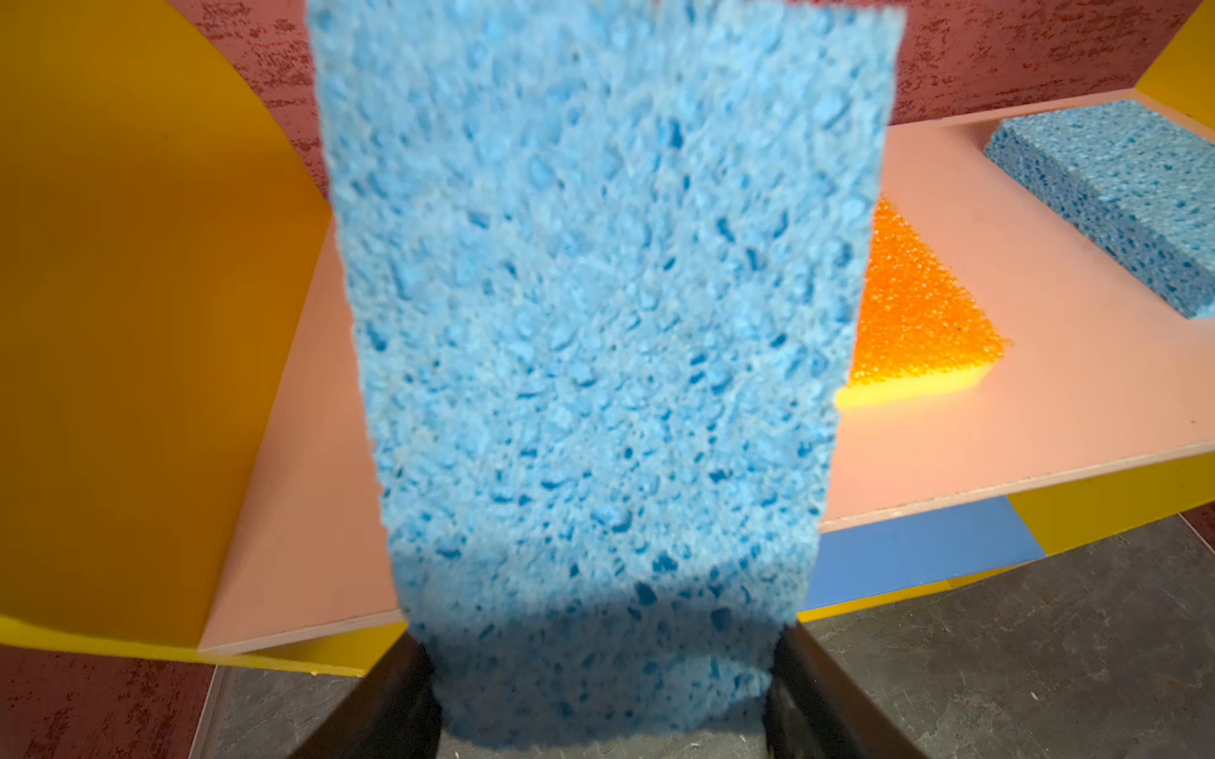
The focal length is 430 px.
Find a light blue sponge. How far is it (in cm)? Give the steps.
Location: (604, 328)
Endpoints: (359, 374), (846, 374)
Span in the image = 846 - 359 = 487 px
True span ≈ 7.0 cm
Distance from the camera = focal length × true span / span in the image = 430 × 7.0 / 487 = 6.2 cm
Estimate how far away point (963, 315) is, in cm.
14.9
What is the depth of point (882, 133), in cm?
5.2
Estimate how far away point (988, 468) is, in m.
0.141
